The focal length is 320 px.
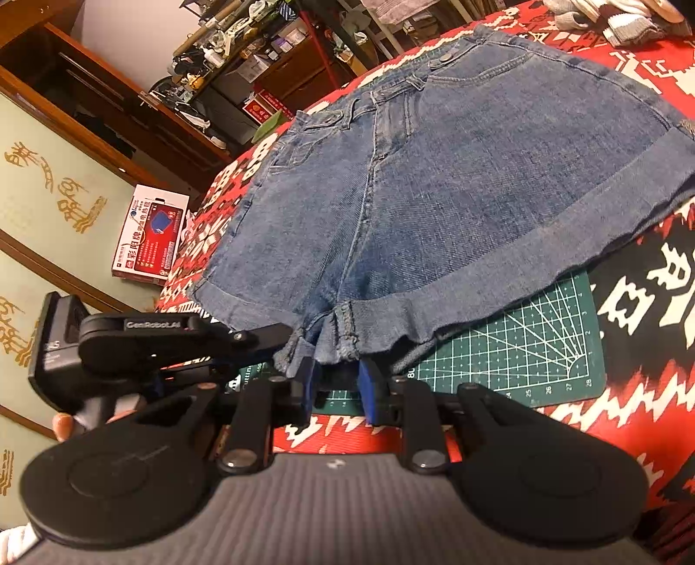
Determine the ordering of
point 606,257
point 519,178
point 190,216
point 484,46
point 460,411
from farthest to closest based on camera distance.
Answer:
1. point 190,216
2. point 484,46
3. point 519,178
4. point 606,257
5. point 460,411

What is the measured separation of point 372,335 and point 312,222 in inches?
6.31

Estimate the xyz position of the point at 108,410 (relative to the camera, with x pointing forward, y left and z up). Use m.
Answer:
(0.168, 0.154, -0.085)

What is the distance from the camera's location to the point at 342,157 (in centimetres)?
32.0

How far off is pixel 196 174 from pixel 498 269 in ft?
10.157

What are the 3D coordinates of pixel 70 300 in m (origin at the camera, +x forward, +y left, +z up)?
(0.186, 0.203, -0.011)

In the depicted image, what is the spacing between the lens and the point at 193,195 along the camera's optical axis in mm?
3030

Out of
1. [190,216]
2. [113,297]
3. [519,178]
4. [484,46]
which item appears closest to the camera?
[519,178]

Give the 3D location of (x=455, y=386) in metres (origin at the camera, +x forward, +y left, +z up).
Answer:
(0.154, -0.062, -0.052)

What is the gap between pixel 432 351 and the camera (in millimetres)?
172

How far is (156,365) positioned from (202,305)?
211mm

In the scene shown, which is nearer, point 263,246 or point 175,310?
point 263,246

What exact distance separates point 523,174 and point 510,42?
0.678 feet

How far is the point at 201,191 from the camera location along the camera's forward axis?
2941 mm

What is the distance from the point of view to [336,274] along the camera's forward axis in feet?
0.771

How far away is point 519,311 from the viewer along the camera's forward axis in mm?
147

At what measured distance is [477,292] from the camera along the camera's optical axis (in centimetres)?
16.0

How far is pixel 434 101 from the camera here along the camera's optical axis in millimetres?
264

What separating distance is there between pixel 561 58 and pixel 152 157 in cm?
331.1

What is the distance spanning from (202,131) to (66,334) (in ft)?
7.116

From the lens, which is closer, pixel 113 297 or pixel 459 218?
pixel 459 218

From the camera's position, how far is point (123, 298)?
1442 mm

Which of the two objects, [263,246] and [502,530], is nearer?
[502,530]
